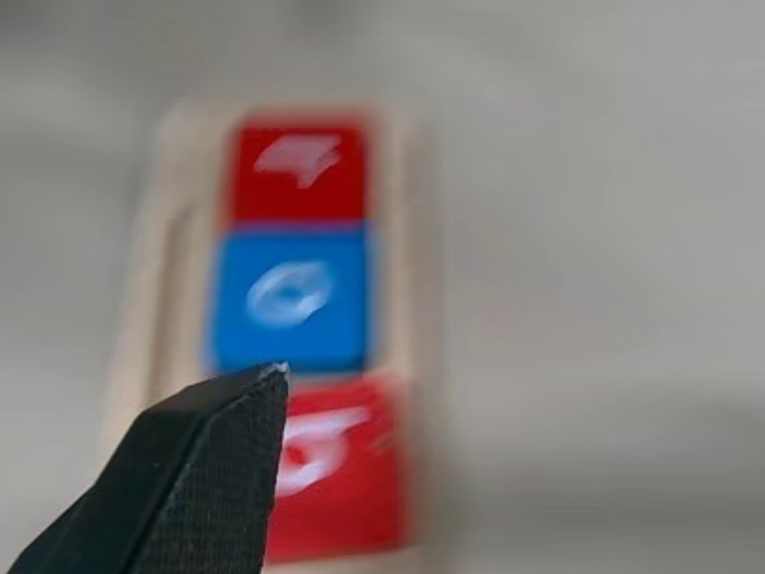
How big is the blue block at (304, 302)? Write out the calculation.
True span ≈ 3.0 cm
Opposite edges: (215, 305), (367, 300)
Span in the image = √((367 − 215)² + (305 − 300)²) = 152 px
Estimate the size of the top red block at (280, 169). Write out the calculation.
True span ≈ 2.9 cm
Opposite edges: (231, 169), (365, 169)
Span in the image = 365 − 231 = 134 px
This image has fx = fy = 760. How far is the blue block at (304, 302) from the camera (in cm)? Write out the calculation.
Depth = focal length × true span ÷ span in the image = 760 × 3.0 ÷ 152 = 15.0 cm
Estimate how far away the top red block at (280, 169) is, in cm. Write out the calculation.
Depth = focal length × true span ÷ span in the image = 760 × 2.9 ÷ 134 = 16.4 cm
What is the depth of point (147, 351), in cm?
15.2
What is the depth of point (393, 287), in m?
0.157
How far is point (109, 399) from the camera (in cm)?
14.7
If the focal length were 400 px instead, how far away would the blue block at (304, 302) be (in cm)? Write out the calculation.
Depth = focal length × true span ÷ span in the image = 400 × 3.0 ÷ 152 = 7.9 cm
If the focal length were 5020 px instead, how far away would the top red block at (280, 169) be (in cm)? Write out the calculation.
Depth = focal length × true span ÷ span in the image = 5020 × 2.9 ÷ 134 = 108.6 cm
